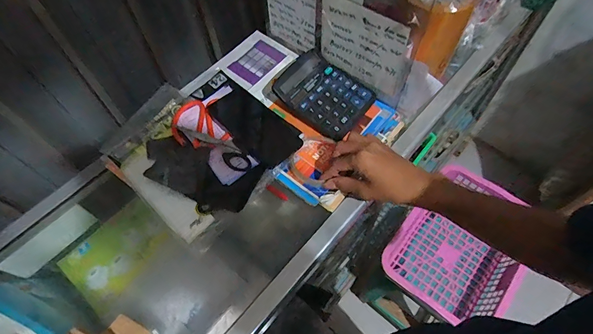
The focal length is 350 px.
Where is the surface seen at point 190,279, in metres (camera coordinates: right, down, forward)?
(-0.178, 0.190, 0.588)

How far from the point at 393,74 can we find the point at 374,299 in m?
1.030

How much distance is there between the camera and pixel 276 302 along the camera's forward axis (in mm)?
485

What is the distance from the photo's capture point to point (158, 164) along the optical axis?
54.0 cm

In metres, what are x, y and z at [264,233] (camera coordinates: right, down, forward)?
(-0.062, 0.128, 0.676)

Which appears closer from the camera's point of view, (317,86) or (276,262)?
(317,86)

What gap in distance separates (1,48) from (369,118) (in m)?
0.649

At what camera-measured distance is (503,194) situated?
1016 mm

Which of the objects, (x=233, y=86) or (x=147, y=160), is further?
(x=233, y=86)

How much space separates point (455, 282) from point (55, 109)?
1.122 m

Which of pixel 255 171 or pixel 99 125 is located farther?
pixel 99 125

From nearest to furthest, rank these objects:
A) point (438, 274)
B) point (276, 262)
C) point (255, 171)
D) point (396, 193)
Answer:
point (396, 193)
point (255, 171)
point (276, 262)
point (438, 274)

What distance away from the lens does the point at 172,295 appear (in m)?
0.575

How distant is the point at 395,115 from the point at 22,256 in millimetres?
663

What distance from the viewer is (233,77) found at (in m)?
0.639

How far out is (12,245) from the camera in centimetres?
53.6

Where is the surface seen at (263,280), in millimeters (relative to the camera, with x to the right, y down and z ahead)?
(-62, 215, 661)

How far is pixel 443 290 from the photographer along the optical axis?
1024mm

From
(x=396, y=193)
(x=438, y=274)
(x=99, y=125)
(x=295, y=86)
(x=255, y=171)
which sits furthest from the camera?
(x=438, y=274)

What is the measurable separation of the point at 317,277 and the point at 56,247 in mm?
835

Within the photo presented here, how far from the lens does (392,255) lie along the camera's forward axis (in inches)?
41.57

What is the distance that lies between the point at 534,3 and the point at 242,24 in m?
0.678

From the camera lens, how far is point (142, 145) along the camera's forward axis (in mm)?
559
